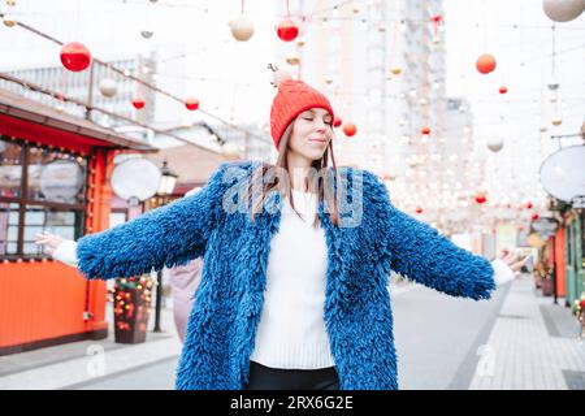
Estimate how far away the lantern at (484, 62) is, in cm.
566.2
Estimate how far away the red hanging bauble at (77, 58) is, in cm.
462.5
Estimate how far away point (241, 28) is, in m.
4.781
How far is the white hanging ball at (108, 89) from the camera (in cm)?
646.1
